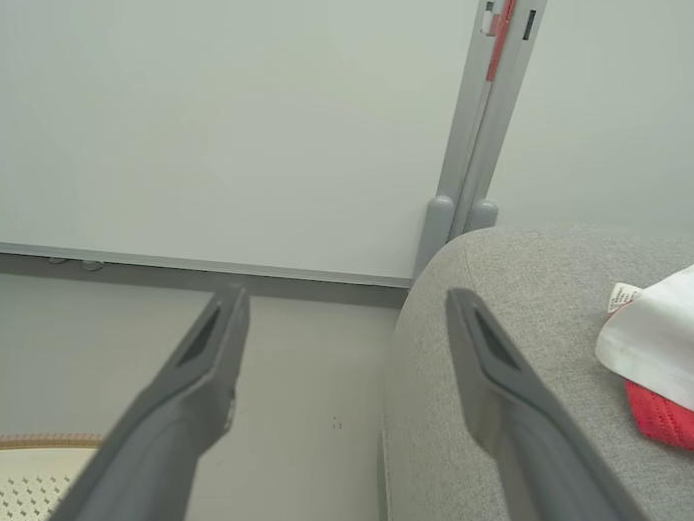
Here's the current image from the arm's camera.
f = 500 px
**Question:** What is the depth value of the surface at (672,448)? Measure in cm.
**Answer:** 25.4 centimetres from the camera.

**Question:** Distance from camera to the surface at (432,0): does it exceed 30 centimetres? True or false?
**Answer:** True.

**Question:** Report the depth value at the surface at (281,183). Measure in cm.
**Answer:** Around 73.6 centimetres.

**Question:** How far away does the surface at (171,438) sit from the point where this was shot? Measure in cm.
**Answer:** 7.1 centimetres or so.

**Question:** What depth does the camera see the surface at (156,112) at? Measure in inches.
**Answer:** Depth: 26.6 inches.

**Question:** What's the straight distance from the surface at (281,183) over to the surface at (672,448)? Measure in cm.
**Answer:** Close to 58.8 centimetres.

